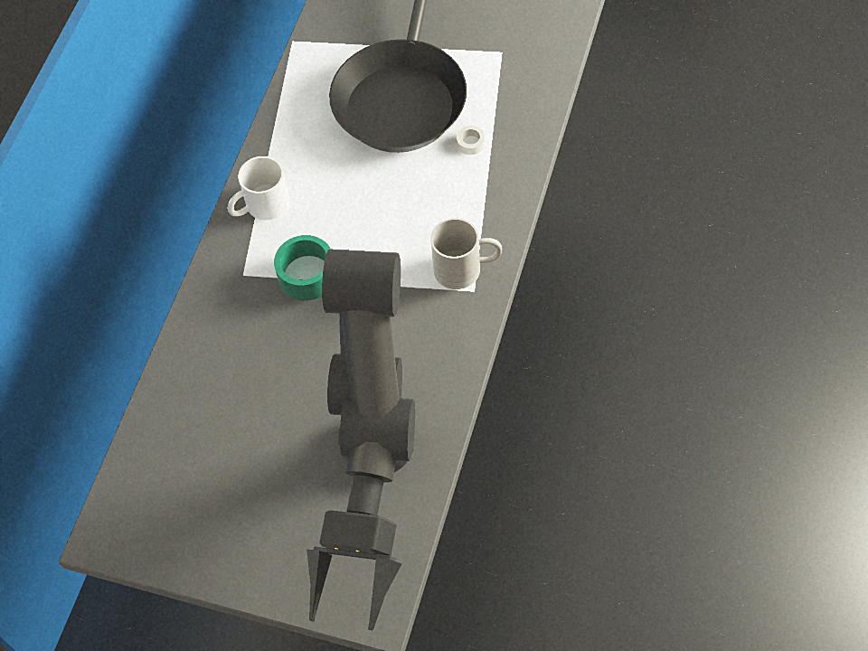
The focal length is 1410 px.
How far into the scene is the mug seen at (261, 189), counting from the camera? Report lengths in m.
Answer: 2.41 metres.
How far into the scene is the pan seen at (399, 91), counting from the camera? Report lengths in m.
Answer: 2.50 metres.
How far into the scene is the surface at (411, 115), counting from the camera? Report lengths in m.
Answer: 2.47 metres.
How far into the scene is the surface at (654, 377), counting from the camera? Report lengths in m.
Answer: 3.16 metres.
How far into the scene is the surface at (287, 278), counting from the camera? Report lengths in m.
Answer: 2.26 metres.
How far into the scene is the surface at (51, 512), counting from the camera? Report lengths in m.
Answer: 2.75 metres.
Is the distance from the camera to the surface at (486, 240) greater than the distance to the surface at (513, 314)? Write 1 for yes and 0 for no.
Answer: 0
